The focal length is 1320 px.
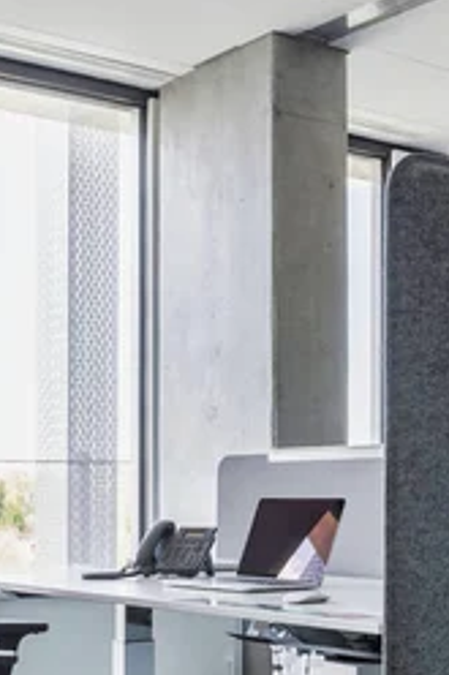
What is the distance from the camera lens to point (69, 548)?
176 inches

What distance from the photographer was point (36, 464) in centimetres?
446

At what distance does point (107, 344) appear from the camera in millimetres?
4689

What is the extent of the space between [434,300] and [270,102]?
265cm

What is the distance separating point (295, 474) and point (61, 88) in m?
1.95

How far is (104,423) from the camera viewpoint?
183 inches

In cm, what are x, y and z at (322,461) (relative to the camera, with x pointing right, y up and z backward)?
(23, -29, -312)

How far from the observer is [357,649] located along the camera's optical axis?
202 centimetres

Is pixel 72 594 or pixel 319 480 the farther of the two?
pixel 319 480

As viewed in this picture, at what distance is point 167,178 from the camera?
15.4ft

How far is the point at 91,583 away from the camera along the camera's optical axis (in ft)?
8.89

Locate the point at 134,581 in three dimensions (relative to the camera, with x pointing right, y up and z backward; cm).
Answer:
(-19, -52, -279)

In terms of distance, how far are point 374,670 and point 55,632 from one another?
94cm

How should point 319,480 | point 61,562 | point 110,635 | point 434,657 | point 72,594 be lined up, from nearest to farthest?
point 434,657, point 72,594, point 319,480, point 110,635, point 61,562

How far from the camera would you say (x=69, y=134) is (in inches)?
186

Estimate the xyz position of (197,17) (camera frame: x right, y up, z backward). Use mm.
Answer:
(-77, 949, -4120)

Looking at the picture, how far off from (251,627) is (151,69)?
2624 millimetres

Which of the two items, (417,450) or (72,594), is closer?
(417,450)

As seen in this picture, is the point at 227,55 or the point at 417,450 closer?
the point at 417,450

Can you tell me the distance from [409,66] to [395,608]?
127 inches

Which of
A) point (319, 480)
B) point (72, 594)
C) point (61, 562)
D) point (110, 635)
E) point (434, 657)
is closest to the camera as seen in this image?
point (434, 657)

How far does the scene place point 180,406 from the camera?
4.56 m

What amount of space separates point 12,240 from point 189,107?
29.7 inches
